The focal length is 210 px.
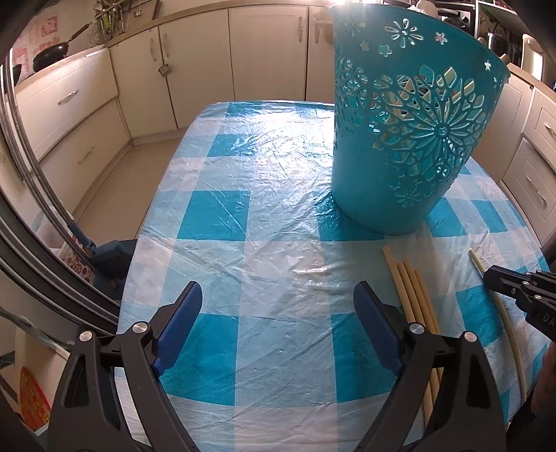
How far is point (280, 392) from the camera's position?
0.090m

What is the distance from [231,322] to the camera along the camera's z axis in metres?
0.117

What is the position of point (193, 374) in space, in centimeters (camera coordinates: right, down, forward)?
(-4.8, 8.5, 9.4)

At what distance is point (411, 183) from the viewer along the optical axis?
0.382 ft

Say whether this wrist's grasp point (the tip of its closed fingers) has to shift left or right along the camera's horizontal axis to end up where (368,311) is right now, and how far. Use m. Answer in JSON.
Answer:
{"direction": "right", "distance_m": 0.046}

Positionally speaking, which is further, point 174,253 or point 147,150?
point 147,150

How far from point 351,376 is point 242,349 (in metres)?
0.066

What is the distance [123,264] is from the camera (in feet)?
1.342

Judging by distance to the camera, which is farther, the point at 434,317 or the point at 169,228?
the point at 169,228

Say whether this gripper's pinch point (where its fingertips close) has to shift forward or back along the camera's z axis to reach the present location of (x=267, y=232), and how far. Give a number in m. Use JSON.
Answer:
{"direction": "forward", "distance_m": 0.032}

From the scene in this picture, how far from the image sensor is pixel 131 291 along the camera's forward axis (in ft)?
0.407

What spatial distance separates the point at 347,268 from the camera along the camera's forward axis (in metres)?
0.142

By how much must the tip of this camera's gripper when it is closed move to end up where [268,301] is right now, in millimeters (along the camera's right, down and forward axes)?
(-5, 12, -4)

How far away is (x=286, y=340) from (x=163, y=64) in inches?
49.67

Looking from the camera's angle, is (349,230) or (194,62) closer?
(349,230)

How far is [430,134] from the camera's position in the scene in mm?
86

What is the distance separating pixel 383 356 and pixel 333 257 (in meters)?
0.085

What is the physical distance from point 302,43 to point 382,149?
40.30 inches

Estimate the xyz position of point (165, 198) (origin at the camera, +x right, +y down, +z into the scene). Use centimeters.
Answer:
(-10.7, -2.7, 18.5)

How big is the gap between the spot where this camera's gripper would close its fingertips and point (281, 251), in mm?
27

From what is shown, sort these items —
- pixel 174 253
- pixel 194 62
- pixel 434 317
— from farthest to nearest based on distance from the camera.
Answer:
pixel 194 62 > pixel 174 253 > pixel 434 317

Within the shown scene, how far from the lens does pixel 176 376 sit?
0.091 metres

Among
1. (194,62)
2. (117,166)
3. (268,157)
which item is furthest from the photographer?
(117,166)

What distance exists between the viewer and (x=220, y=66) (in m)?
0.823

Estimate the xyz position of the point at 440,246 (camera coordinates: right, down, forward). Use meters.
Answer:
(0.148, 0.019, 0.151)

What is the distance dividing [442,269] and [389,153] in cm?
11.0

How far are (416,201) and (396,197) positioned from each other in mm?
16
